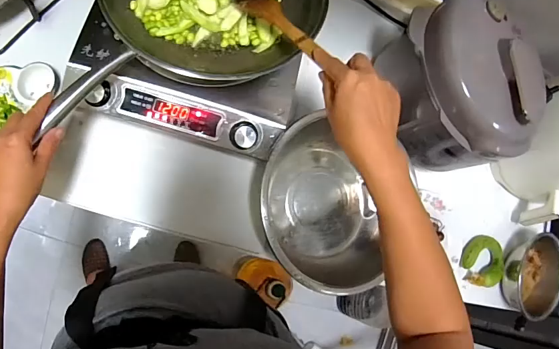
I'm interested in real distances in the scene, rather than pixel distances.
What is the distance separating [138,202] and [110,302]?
25.6 cm

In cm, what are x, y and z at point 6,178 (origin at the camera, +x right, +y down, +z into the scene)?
(-27.2, 0.3, 34.7)

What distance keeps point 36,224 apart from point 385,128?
4.245ft

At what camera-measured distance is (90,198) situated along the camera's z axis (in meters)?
0.589

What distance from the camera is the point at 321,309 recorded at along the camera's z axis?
4.964 feet

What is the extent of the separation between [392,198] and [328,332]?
1265mm

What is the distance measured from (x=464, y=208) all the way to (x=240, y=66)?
53.0cm

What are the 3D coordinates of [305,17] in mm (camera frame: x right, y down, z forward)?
(45, -238, 597)

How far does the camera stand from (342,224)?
71.8cm

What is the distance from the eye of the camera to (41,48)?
55.1 centimetres

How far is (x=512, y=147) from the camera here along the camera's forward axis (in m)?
0.583

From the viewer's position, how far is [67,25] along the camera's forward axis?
1.869 feet

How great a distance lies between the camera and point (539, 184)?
773 millimetres

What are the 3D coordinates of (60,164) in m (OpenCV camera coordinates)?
(-0.340, -0.016, 0.577)

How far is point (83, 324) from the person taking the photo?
1.150ft

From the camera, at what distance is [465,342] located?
0.381 m

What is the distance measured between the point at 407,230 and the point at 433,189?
1.315 feet

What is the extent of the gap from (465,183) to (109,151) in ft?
2.257
